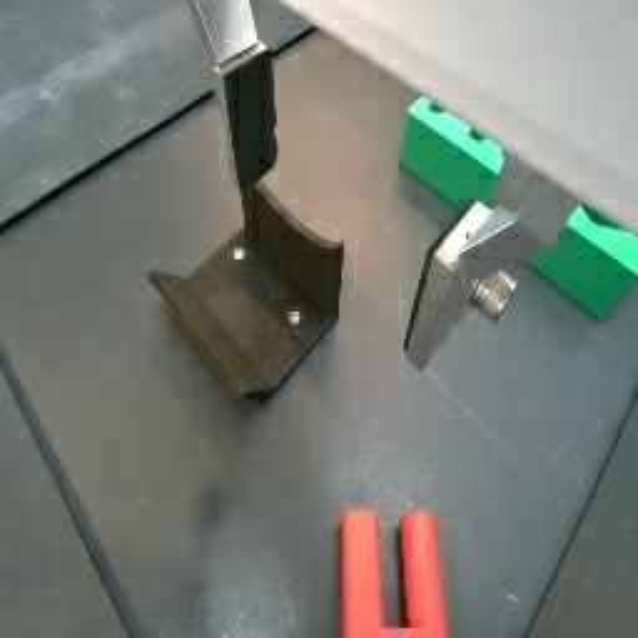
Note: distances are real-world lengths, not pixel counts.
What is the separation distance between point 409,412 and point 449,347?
6.0 cm

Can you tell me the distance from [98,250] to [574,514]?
437mm

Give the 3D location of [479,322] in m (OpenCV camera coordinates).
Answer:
(0.149, 0.002, 0.344)

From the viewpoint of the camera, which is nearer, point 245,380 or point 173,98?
point 245,380

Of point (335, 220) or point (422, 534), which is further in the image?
point (335, 220)

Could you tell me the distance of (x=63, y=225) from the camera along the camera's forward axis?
1.282 ft

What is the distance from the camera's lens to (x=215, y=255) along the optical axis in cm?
36.5

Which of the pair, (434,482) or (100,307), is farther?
(100,307)

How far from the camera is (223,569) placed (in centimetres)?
25.8

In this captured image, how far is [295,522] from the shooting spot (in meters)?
0.271

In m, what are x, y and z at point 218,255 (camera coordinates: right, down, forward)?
(-0.088, -0.045, 0.365)

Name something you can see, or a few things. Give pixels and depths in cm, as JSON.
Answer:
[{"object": "dark fixture", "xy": [260, 307], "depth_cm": 34.0}, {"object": "board", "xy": [459, 148], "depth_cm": 37.2}]

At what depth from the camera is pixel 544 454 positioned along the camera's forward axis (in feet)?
0.960

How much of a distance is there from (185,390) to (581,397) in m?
0.322

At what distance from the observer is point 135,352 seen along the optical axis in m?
0.328

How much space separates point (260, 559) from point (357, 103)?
0.404 metres

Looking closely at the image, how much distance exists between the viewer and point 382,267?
1.214ft

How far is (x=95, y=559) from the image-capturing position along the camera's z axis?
260mm
